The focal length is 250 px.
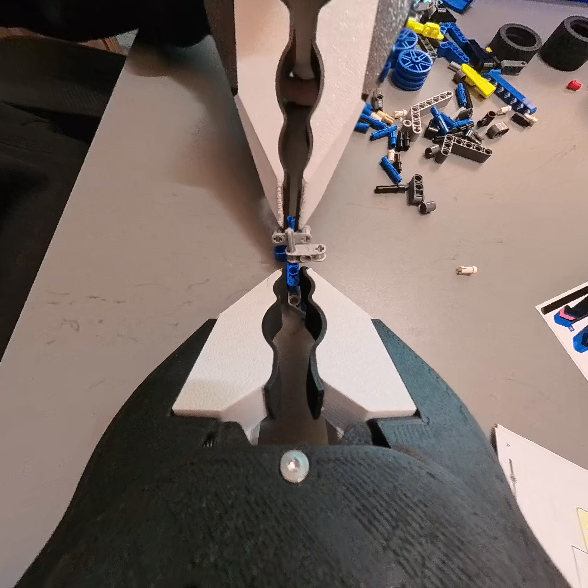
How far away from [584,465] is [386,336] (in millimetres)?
160

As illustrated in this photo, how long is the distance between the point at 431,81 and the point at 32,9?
1.103 feet

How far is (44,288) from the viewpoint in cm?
14.9

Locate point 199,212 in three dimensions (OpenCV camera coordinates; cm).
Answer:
(-6.6, -5.7, 17.3)

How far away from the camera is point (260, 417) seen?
0.247ft

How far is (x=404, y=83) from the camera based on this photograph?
22.1 centimetres

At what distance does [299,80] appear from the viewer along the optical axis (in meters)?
0.163

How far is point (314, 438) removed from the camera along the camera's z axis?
13.4cm

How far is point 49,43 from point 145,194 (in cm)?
25.8

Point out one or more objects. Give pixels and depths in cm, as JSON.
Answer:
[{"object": "grey counter", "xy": [159, 222], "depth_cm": 16.8}]

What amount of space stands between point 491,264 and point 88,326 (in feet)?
0.869

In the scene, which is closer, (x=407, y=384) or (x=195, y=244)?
(x=407, y=384)

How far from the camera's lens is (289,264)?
0.144 meters

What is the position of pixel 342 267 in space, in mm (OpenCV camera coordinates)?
(33, -18, 167)

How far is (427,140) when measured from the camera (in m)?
0.208

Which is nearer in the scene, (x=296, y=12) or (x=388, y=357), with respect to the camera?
(x=388, y=357)

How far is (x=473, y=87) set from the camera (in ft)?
0.760

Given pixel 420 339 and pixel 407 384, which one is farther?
pixel 420 339
